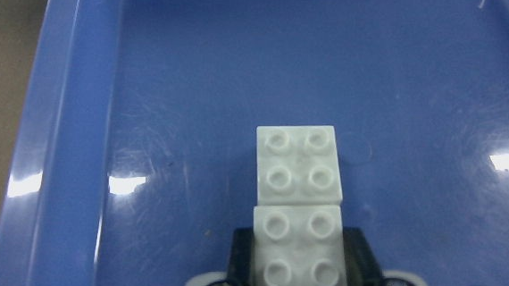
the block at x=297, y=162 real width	3cm
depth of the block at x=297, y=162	16cm
